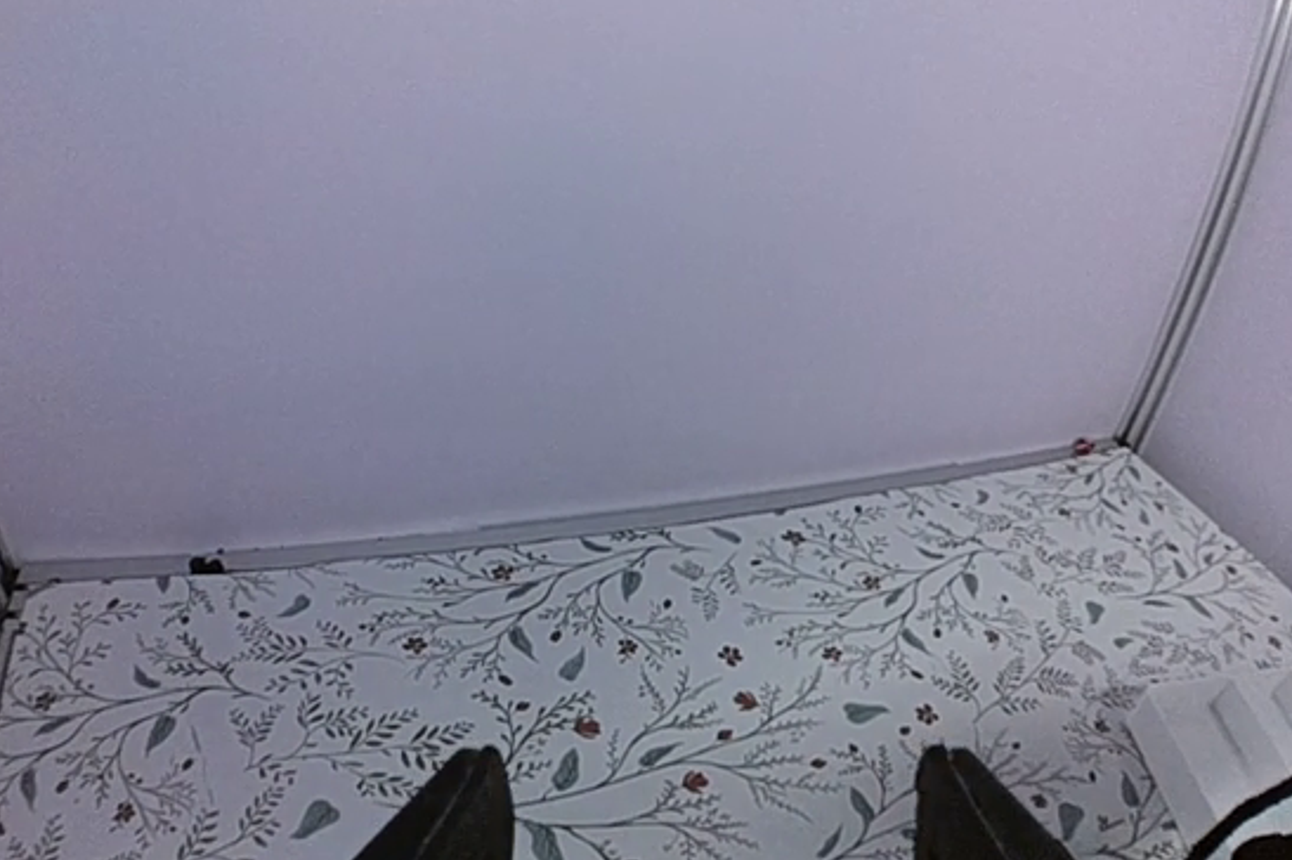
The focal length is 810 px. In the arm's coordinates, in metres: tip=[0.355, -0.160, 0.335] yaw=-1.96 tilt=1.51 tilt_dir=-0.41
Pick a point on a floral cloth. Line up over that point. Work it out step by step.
Floral cloth: at (709, 700)
Spot straight below the gripper: below the picture
Offset right in the picture ≈ 0.059 m
Offset up in the picture ≈ 0.275 m
Picture right, in the arm's axes = (cos(yaw), sin(yaw)) = (cos(-1.96), sin(-1.96)) = (-0.379, -0.925)
Picture up, in the arm's axes = (-sin(yaw), cos(yaw)) = (0.925, -0.379)
Move = offset right × picture right + offset up × picture up = 0.059 × (-0.379, -0.925) + 0.275 × (0.925, -0.379) = (0.232, -0.159) m
New position = tip + move = (0.355, -0.160) + (0.232, -0.159) = (0.587, -0.319) m
Distance to move = √(0.232² + (-0.159)²) = 0.281 m
Lined up to begin with (within 0.02 m)? 0.281 ≥ 0.02, so no
